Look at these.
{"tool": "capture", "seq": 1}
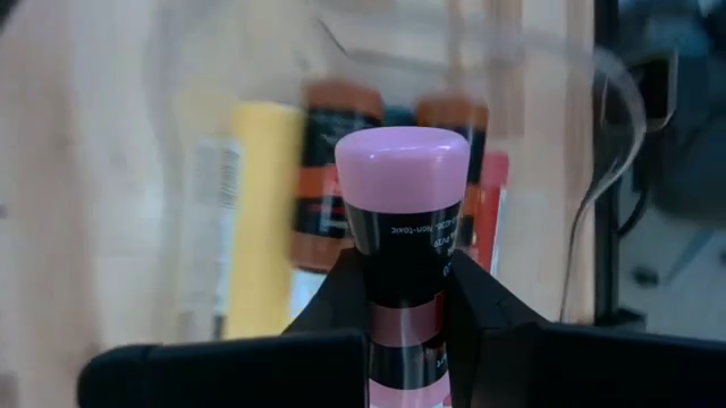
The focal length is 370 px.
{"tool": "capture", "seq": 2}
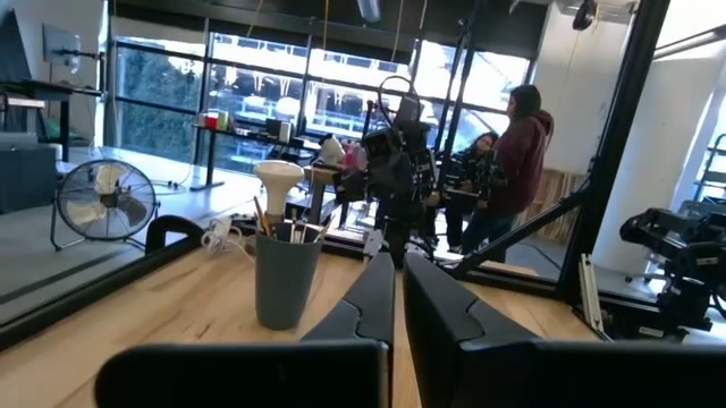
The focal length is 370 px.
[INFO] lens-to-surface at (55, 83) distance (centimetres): 370.2
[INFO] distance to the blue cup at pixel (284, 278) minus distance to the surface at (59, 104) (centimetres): -322.2
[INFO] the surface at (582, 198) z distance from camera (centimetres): 70.0
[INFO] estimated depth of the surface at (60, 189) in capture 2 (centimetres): 244.1
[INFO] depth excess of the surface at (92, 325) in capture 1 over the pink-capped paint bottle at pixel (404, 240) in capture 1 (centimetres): 12.8
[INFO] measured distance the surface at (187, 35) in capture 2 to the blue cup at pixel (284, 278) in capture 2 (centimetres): 488.1
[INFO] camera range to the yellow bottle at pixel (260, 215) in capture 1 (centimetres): 16.9
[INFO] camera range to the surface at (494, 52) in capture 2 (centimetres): 424.9
